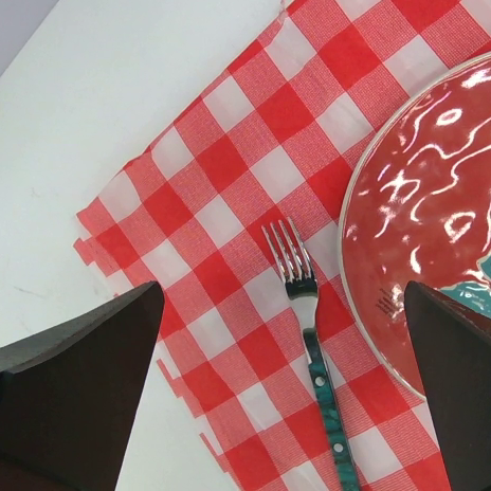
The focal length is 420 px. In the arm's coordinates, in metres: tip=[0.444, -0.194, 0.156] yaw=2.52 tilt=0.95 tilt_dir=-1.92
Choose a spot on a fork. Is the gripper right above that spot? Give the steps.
Fork: at (294, 264)
Going straight down, the gripper lands at: (349, 274)
Error right in the picture: about -0.042 m
Error up in the picture: about 0.006 m
Picture right, in the arm's axes = (cos(yaw), sin(yaw)) = (cos(2.52), sin(2.52)) = (-0.813, 0.582)
Picture up, in the arm's axes = (-sin(yaw), cos(yaw)) = (-0.582, -0.813)
Move = error right * picture right + error up * picture up = -0.042 * (-0.813, 0.582) + 0.006 * (-0.582, -0.813) = (0.031, -0.029) m
Goal = tip + move = (0.444, -0.194) + (0.031, -0.029) = (0.475, -0.223) m
Length of the move = sqrt(0.031^2 + (-0.029)^2) = 0.042 m
Lined up (within 0.02 m)? 0.042 >= 0.02, so no
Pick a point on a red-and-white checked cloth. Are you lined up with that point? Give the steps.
Red-and-white checked cloth: at (266, 147)
Going straight down, the gripper lands at: (349, 274)
Error right in the picture: about -0.062 m
Error up in the picture: about 0.087 m
Picture right, in the arm's axes = (cos(yaw), sin(yaw)) = (cos(2.52), sin(2.52)) = (-0.813, 0.582)
Picture up, in the arm's axes = (-sin(yaw), cos(yaw)) = (-0.582, -0.813)
Move = error right * picture right + error up * picture up = -0.062 * (-0.813, 0.582) + 0.087 * (-0.582, -0.813) = (0.000, -0.107) m
Goal = tip + move = (0.444, -0.194) + (0.000, -0.107) = (0.444, -0.301) m
Length of the move = sqrt(0.000^2 + (-0.107)^2) = 0.107 m
Lined up (within 0.02 m)? 0.107 >= 0.02, so no
